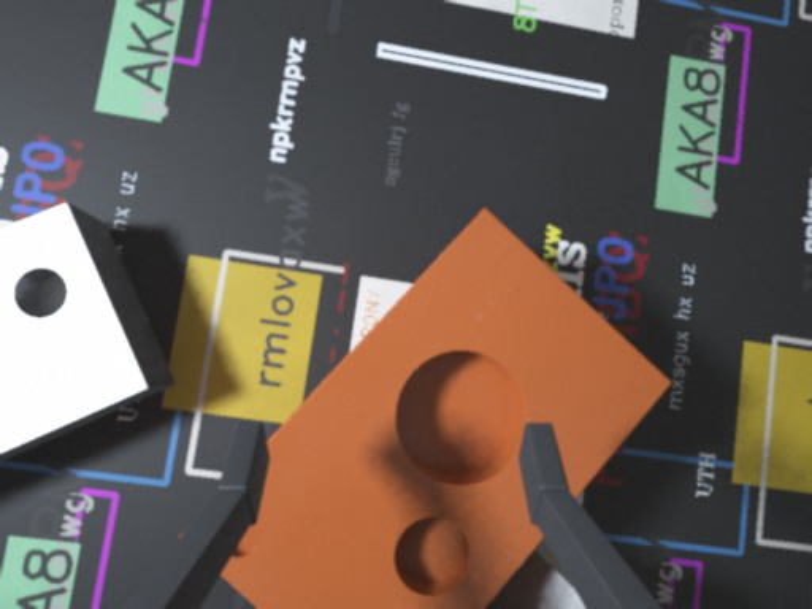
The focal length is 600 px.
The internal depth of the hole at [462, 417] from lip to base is 0.7 in.
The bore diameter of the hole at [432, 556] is 0.9 in.
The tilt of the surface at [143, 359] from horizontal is 89 degrees.
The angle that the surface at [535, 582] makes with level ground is 90 degrees.
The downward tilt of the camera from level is 82 degrees.
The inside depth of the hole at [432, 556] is 0.4 in.
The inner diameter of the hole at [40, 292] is 0.7 in.
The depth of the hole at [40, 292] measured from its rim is 0.7 in.
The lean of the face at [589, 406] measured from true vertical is 90 degrees.
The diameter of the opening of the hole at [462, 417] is 1.6 in.
